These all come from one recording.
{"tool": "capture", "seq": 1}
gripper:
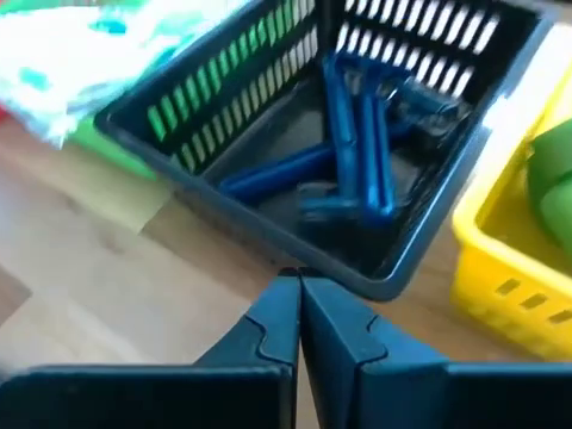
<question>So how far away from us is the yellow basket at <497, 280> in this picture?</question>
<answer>4.3 inches</answer>
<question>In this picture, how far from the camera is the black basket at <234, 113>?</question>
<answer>7.2 inches</answer>
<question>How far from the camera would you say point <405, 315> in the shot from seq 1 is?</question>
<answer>5.8 inches</answer>
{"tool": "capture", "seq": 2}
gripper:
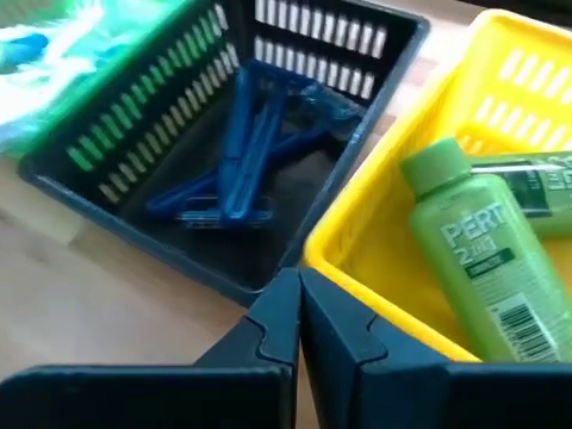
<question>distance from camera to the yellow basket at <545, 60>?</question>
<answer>6.8 inches</answer>
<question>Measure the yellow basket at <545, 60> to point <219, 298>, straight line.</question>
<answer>7.0 inches</answer>
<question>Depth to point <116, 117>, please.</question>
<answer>6.7 inches</answer>
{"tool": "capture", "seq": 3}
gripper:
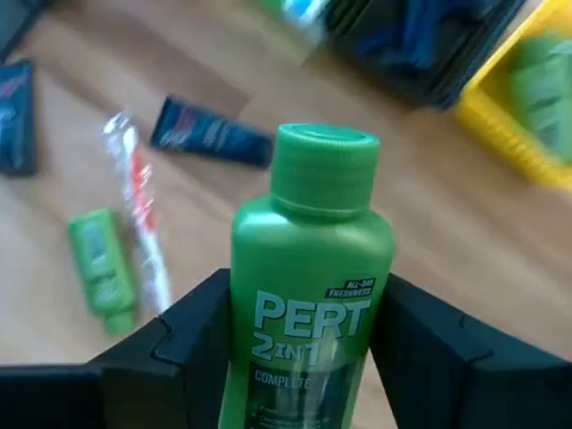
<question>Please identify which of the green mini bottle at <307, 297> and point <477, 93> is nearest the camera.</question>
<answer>the green mini bottle at <307, 297></answer>
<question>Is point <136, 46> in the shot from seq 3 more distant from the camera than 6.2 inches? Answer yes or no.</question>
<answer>yes</answer>
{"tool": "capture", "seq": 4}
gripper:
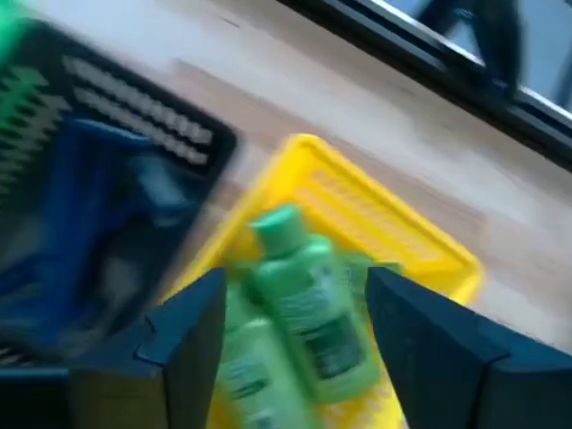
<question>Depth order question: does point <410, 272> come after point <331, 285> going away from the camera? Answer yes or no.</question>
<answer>yes</answer>
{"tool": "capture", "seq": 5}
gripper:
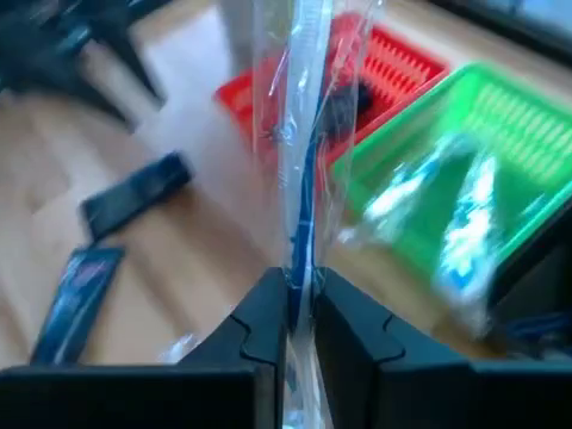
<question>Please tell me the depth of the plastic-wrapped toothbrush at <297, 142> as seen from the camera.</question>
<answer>3.7 inches</answer>
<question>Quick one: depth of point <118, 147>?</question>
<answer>14.3 inches</answer>
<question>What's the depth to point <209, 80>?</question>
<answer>15.7 inches</answer>
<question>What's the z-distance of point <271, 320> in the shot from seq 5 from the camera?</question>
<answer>2.8 inches</answer>
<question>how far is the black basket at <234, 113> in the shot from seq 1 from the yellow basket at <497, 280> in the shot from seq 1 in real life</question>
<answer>5.0 inches</answer>
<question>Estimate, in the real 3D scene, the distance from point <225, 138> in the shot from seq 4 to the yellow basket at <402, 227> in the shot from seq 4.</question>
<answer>3.7 inches</answer>
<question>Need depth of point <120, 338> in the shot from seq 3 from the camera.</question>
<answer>12.2 inches</answer>
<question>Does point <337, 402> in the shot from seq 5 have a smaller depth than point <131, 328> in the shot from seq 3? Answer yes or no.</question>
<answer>yes</answer>
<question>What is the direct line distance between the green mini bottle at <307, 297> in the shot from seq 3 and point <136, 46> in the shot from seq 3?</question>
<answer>12.6 inches</answer>
